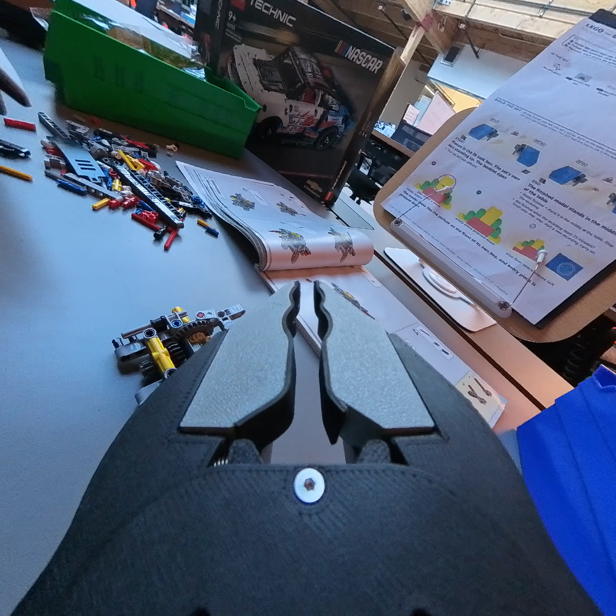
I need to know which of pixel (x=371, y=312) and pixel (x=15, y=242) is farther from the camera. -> pixel (x=371, y=312)
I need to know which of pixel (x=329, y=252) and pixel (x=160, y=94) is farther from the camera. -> pixel (x=160, y=94)
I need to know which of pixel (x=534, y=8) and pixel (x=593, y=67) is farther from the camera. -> pixel (x=534, y=8)
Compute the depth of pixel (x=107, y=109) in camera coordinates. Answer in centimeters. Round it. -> 39 centimeters
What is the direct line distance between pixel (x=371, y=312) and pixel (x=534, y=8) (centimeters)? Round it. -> 755 centimeters
